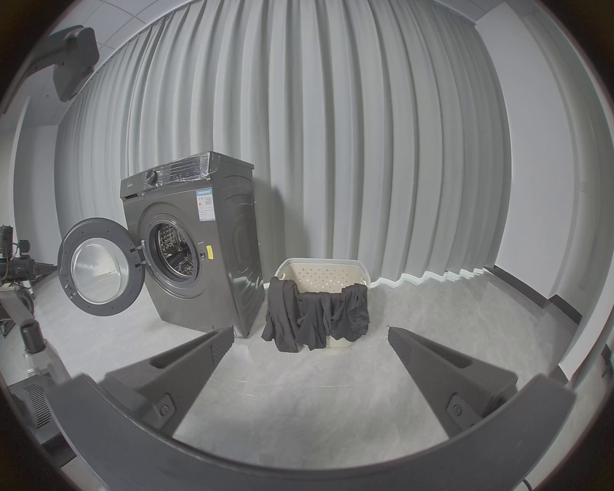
Q: How far off is the basket @ [325, 275] from whoever took this picture, in millimeters?
A: 845
Q: What's the depth to the surface at [415, 247], in millimeters?
A: 1151
Q: What's the distance to the surface at [276, 264] from the camera position, in millimeters?
A: 1212
Q: In this picture, how far from the camera is the surface at [357, 194], in millimeters?
A: 1011
Q: What's the distance to the surface at [303, 144] from the camera position, in millimeters?
A: 974
Q: Need depth of the surface at [361, 286] from the camera. Use millimeters.
A: 570
Q: How far is the surface at [347, 383] from me, looking through this camera, in millimeters?
A: 530
